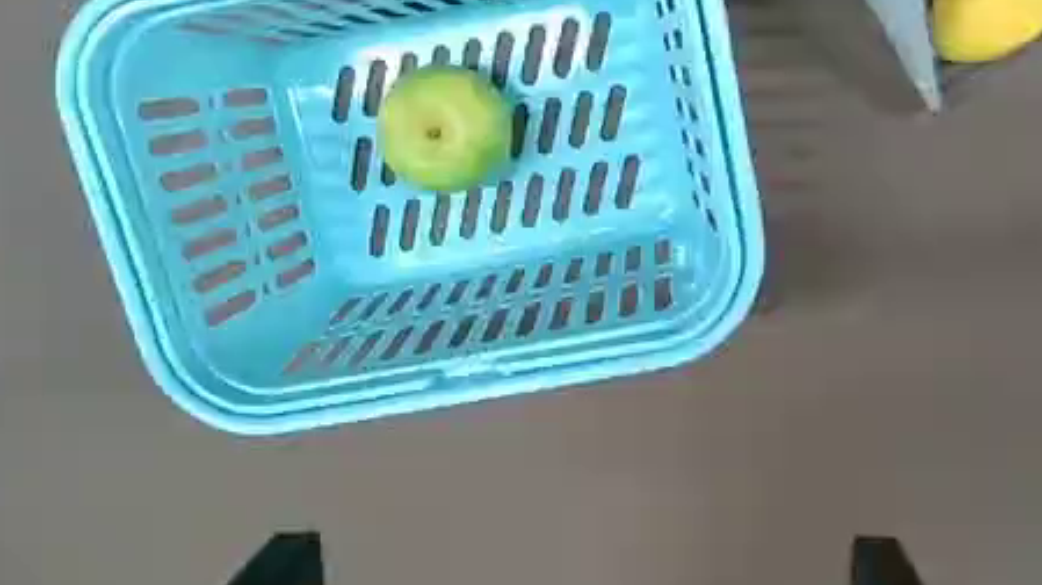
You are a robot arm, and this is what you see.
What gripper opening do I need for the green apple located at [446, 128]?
I'd put it at 8.2cm.

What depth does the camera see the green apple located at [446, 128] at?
54.2cm from the camera.

